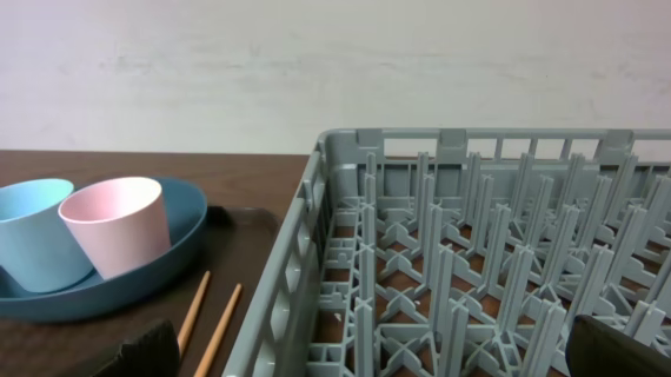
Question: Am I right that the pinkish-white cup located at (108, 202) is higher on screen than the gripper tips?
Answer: yes

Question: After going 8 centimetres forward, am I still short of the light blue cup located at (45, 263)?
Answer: yes

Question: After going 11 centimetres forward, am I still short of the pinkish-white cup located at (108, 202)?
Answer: yes

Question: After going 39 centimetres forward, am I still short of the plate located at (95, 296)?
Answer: no

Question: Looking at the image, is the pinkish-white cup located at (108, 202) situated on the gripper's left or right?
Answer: left

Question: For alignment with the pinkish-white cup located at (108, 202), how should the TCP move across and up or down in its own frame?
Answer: left: 23.8 centimetres; down: 6.3 centimetres

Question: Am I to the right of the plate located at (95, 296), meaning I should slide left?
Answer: yes

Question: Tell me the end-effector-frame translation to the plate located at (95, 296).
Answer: left: 21.5 centimetres; down: 11.0 centimetres; forward: 16.4 centimetres

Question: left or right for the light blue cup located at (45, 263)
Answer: left

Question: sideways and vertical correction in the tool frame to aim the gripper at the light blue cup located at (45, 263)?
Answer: left: 27.8 centimetres; down: 10.2 centimetres

